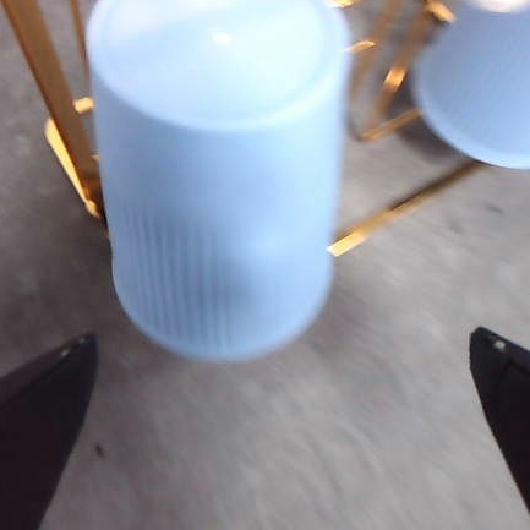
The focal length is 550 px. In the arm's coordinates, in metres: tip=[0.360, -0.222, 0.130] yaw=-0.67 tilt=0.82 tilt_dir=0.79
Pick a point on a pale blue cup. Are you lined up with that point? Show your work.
Pale blue cup: pixel (219, 61)
Where the gripper would land if lowered vertically: (253, 420)
Offset right in the picture: about -0.019 m
Offset up in the picture: about 0.053 m
Picture right, in the arm's axes = (cos(yaw), sin(yaw)) = (cos(-0.67), sin(-0.67)) = (0.784, -0.621)
Picture up, in the arm's axes = (-sin(yaw), cos(yaw)) = (0.621, 0.784)
Move = offset right * picture right + offset up * picture up = -0.019 * (0.784, -0.621) + 0.053 * (0.621, 0.784) = (0.018, 0.053) m
Target = tip + move = (0.360, -0.222) + (0.018, 0.053) = (0.378, -0.169) m
Distance to move = sqrt(0.018^2 + 0.053^2) = 0.056 m
Lined up (within 0.02 m)? 0.056 >= 0.02, so no
